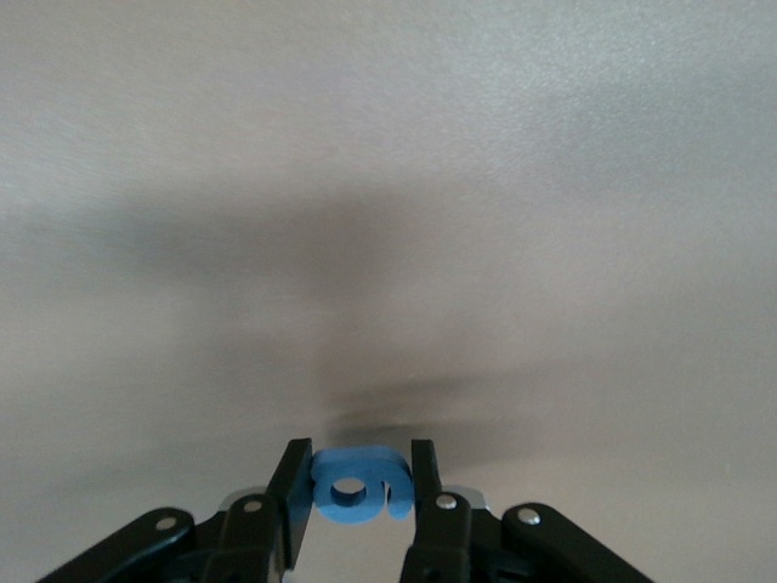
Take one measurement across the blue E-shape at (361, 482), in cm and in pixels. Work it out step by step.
True size ≈ 2.4 cm
Edges: (359, 448), (365, 522)
Apparent size = √((365 - 359)² + (522 - 448)²) = 74 px
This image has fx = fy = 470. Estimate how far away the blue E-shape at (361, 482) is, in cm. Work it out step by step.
Depth = focal length × true size / apparent size = 470 × 2.4 / 74 = 15.2 cm
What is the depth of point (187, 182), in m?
0.144
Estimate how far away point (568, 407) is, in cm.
16.5
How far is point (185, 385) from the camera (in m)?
0.162
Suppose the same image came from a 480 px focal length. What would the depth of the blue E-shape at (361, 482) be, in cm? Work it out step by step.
Depth = focal length × true size / apparent size = 480 × 2.4 / 74 = 15.6 cm
